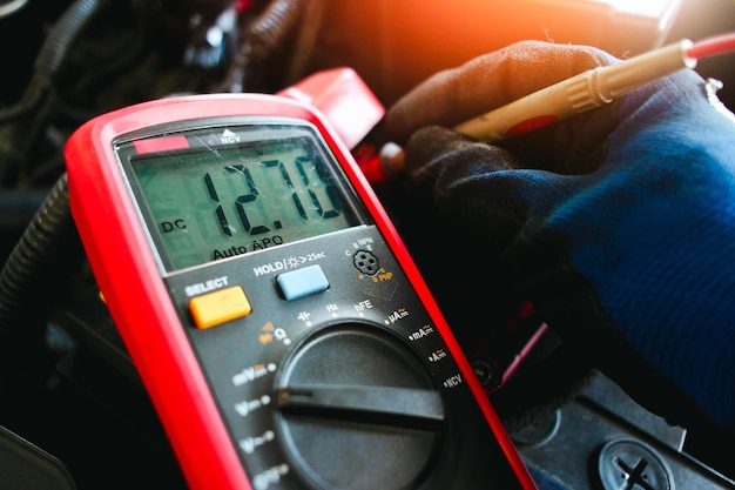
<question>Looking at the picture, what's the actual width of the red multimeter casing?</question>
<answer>83 millimetres</answer>
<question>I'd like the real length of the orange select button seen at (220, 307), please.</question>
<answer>15 millimetres</answer>
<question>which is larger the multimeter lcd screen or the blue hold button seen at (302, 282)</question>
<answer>the multimeter lcd screen</answer>
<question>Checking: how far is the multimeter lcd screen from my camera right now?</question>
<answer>294 millimetres</answer>
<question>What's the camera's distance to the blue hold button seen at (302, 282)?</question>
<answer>276 millimetres</answer>
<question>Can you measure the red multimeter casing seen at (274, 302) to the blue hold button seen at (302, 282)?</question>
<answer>10 millimetres</answer>
